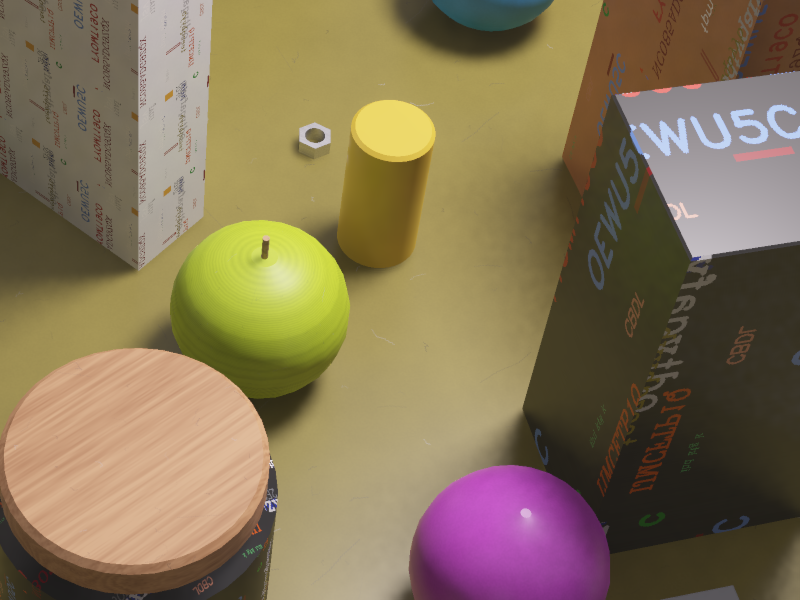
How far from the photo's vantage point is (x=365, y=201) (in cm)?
69.7

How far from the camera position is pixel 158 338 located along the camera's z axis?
693 mm

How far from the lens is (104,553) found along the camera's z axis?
509 millimetres

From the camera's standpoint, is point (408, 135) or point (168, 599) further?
point (408, 135)

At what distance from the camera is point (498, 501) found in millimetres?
587

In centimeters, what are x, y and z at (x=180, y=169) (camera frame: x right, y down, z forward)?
(-8.3, -4.9, 69.3)

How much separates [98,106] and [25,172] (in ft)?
0.25

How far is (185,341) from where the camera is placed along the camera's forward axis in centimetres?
65.2

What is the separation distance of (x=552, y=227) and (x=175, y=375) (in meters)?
0.24

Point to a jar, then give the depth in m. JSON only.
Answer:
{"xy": [135, 484], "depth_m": 0.524}

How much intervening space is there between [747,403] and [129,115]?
236 mm

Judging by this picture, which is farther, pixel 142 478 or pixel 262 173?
pixel 262 173

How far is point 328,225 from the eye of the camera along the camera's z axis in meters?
0.74

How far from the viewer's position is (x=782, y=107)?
56.4 cm

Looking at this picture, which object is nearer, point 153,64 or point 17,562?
point 17,562

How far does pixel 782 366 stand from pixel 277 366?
0.576 ft

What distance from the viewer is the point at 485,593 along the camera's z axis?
578 mm

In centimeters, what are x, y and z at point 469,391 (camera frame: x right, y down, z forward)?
(2.6, 3.5, 69.4)
